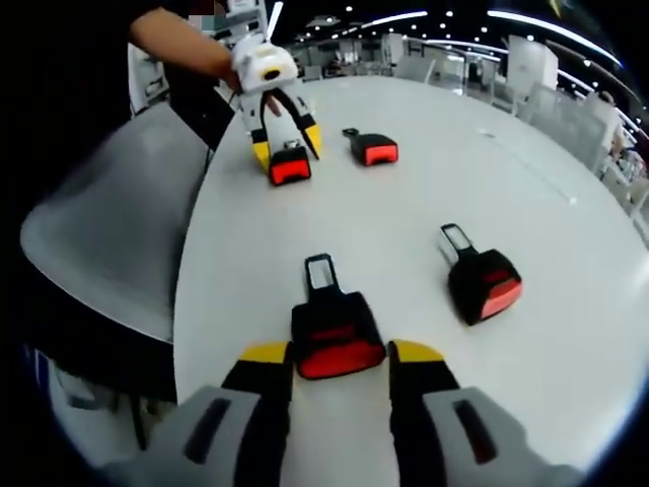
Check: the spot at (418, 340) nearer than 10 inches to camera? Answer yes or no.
Yes.

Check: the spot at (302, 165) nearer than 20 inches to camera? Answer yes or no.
Yes.

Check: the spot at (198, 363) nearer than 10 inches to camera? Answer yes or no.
Yes.

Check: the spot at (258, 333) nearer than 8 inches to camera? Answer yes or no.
Yes.

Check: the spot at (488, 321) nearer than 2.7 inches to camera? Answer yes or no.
No.

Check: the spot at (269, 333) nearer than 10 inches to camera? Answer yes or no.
Yes.

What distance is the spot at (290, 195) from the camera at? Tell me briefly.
I'd estimate 9.5 inches.

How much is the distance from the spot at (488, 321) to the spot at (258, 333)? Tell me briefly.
They're about 6.7 inches apart.

